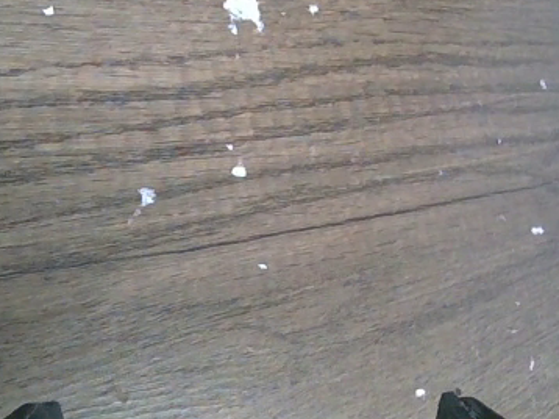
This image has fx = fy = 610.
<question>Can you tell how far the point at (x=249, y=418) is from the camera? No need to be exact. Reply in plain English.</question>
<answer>Around 0.18 m.</answer>
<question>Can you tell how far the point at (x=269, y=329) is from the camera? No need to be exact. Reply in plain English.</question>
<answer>Around 0.19 m.</answer>
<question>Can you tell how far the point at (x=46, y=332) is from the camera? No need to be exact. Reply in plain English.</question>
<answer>Around 0.15 m.</answer>
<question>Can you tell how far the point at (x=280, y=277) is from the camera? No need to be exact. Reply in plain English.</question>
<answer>Around 0.19 m.</answer>
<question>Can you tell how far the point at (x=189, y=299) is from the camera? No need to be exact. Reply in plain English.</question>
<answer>Around 0.17 m.</answer>
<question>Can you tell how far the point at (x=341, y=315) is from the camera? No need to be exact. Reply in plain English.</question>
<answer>Around 0.20 m.</answer>
